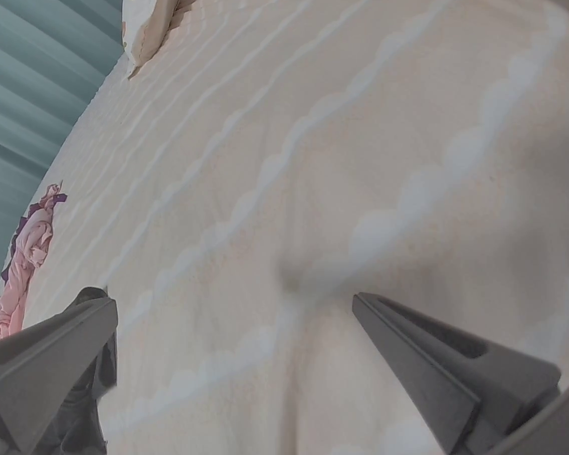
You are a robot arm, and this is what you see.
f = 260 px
- How far into the scene is pixel (358, 7), counting from the camera?
- 0.169 m, roughly.
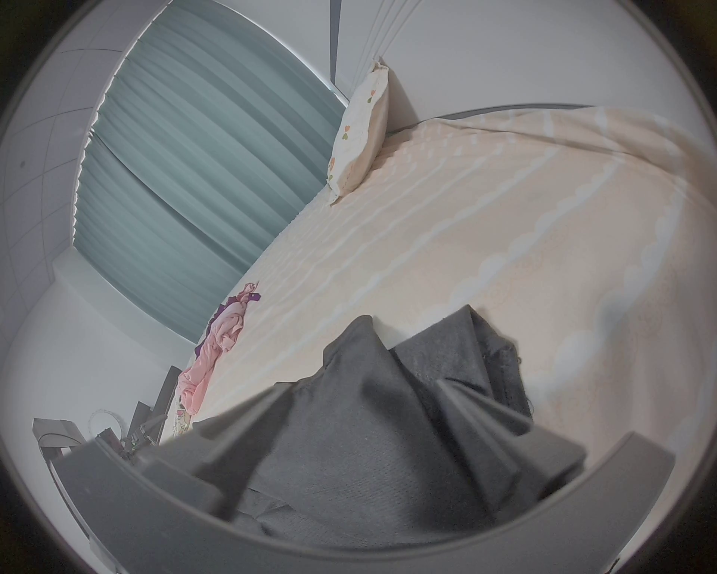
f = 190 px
- How far into the scene is pixel (345, 321), counting from the camera?
- 0.200 m, roughly.
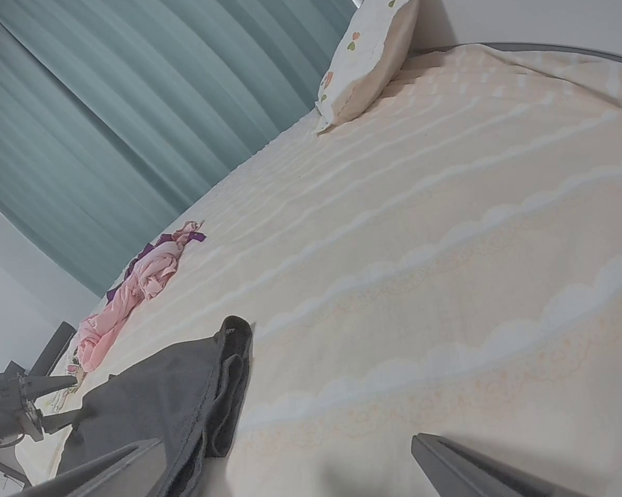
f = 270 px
- How far into the scene is pixel (269, 153), counting from the camera?
- 0.942 m, roughly.
